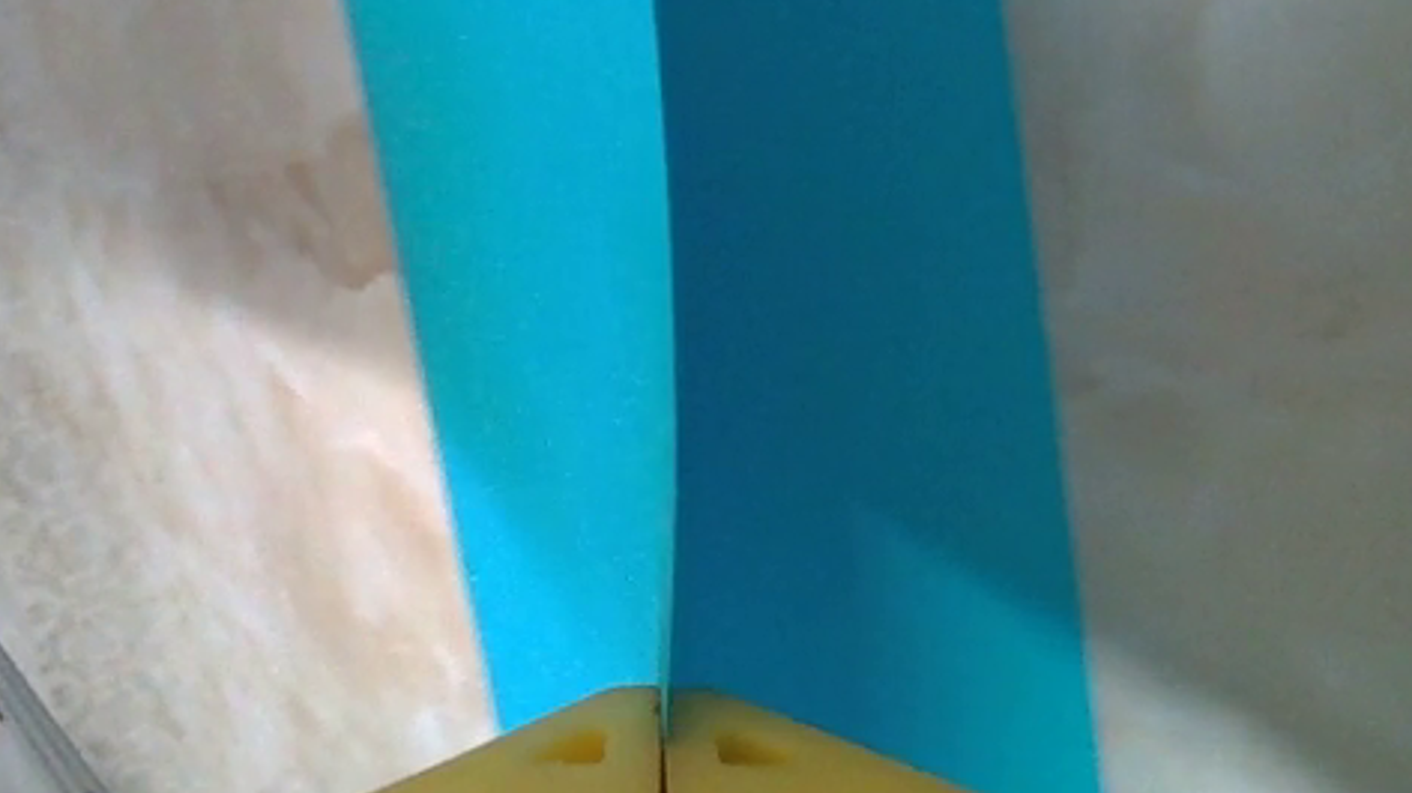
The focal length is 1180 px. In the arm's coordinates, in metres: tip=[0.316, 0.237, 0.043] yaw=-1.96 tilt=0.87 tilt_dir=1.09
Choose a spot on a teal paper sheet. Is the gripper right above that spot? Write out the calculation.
Teal paper sheet: at (860, 495)
Going straight down, the gripper lands at: (825, 646)
Gap right in the picture: about 0.001 m
Gap up in the picture: about 0.014 m
Picture right, in the arm's axes = (cos(yaw), sin(yaw)) = (cos(-1.96), sin(-1.96)) = (-0.379, -0.925)
Picture up, in the arm's axes = (-sin(yaw), cos(yaw)) = (0.925, -0.379)
Move = gap right * picture right + gap up * picture up = 0.001 * (-0.379, -0.925) + 0.014 * (0.925, -0.379) = (0.013, -0.006) m
Goal = tip + move = (0.316, 0.237) + (0.013, -0.006) = (0.329, 0.231) m
Distance to move = sqrt(0.013^2 + (-0.006)^2) = 0.014 m
Lined up (within 0.02 m)? 0.014 < 0.02, so yes
